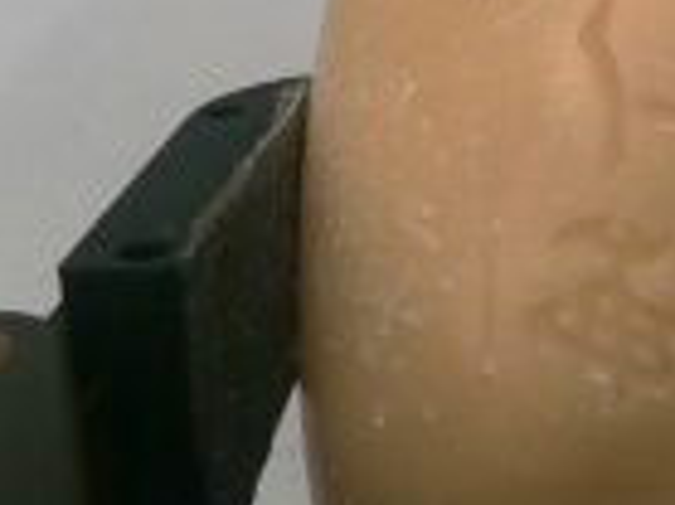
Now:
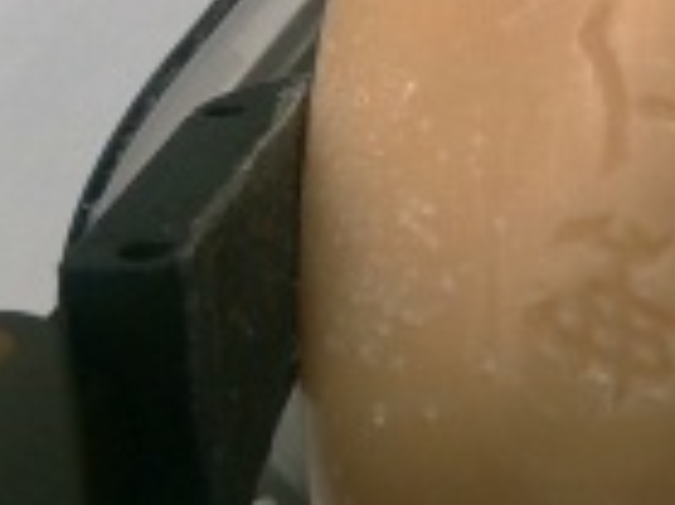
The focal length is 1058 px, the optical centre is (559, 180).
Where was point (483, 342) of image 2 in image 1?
moved
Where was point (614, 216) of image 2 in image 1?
moved
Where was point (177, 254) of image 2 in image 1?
on the gripper
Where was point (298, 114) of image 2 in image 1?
on the gripper
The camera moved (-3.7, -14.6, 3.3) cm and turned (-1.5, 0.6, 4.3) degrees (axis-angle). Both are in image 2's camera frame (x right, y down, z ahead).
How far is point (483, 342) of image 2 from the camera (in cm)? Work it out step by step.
Match in image 1: it moved, so can't triangulate
Depth by eye ≈ 7.6 cm
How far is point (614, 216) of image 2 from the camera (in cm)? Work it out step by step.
Match in image 1: it moved, so can't triangulate
Depth by eye ≈ 7.6 cm
